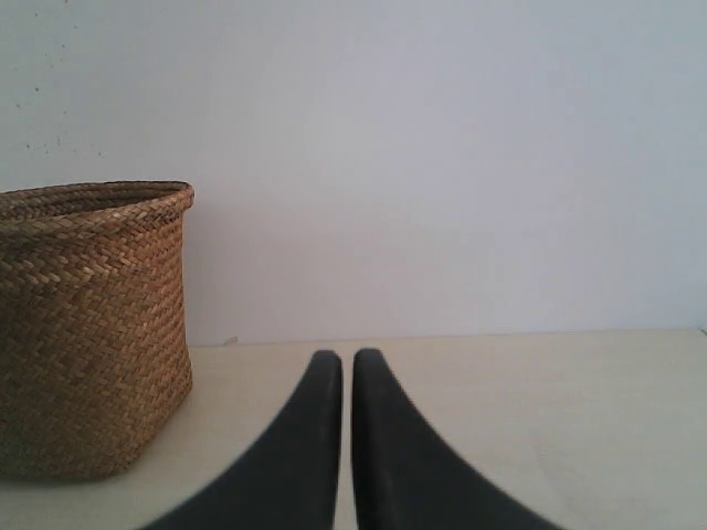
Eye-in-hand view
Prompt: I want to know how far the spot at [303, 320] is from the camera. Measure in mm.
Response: about 707 mm

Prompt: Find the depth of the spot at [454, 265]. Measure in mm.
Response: about 663 mm

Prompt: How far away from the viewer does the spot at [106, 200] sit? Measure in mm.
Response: about 634 mm

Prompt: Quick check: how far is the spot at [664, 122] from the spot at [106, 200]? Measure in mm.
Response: about 627 mm

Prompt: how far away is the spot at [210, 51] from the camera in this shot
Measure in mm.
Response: about 619 mm

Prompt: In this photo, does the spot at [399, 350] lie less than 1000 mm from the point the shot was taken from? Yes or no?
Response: yes

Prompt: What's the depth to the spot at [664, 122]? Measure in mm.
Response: about 592 mm

